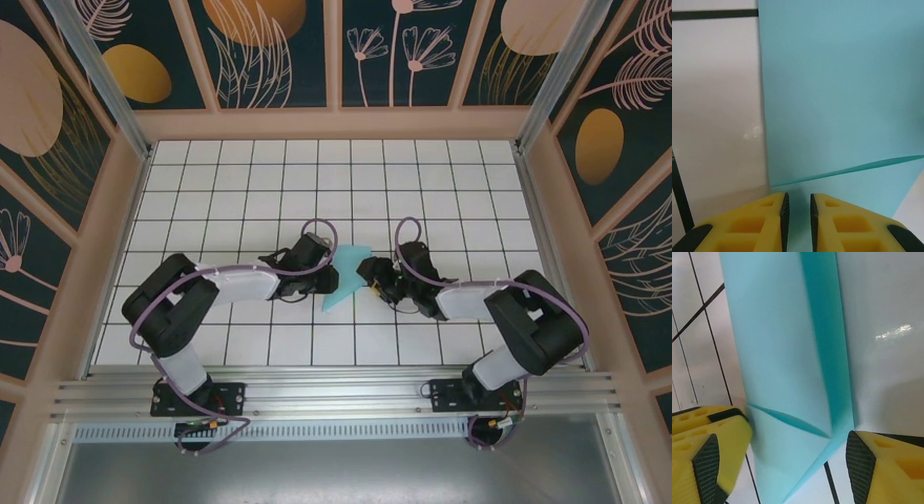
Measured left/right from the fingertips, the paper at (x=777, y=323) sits 2 millimeters left.
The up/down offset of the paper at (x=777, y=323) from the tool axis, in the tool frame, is 27 millimeters up.
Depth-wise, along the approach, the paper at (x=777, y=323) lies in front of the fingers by 56 millimeters.
